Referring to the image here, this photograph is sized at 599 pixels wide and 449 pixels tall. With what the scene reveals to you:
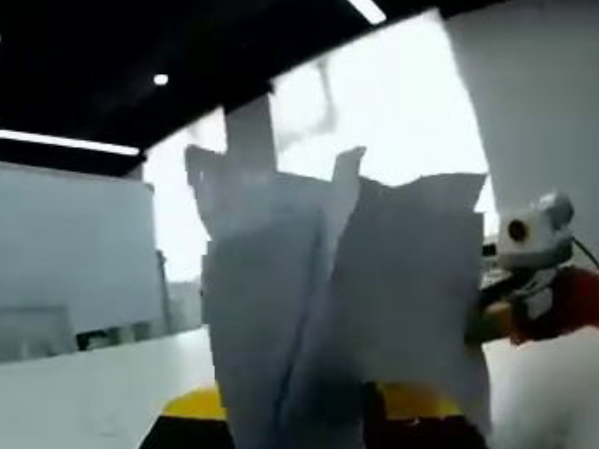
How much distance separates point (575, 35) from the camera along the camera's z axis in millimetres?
1819

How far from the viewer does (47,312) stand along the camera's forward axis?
2.913 ft

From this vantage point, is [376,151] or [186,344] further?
[376,151]

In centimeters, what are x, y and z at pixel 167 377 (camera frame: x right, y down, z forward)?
(-25.4, 29.3, 62.6)

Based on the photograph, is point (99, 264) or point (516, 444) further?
point (99, 264)

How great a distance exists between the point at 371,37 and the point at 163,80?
1.827m

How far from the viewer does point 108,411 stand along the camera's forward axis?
429mm

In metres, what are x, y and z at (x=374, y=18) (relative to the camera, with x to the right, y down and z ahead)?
(0.532, -1.452, 2.254)

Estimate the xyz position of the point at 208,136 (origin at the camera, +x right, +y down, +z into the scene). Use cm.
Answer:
(-100.5, -97.1, 387.7)

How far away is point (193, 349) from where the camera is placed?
876mm

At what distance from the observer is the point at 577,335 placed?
1.447 feet

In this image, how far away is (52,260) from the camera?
1.080 metres

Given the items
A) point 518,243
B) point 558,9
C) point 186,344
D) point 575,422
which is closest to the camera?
point 575,422

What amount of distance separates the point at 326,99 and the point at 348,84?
24.5 cm

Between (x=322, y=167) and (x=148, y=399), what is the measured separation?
2.660m

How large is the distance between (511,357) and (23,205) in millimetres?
1402

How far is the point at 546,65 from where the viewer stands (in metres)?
1.979

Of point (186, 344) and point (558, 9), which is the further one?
point (558, 9)

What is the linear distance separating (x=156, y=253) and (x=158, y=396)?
1.119 m

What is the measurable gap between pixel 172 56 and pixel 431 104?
2250 mm

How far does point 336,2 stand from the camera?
251.5 cm

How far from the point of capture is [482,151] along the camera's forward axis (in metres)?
2.269

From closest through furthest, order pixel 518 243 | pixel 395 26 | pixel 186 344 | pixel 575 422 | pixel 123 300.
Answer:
pixel 575 422 → pixel 518 243 → pixel 186 344 → pixel 123 300 → pixel 395 26
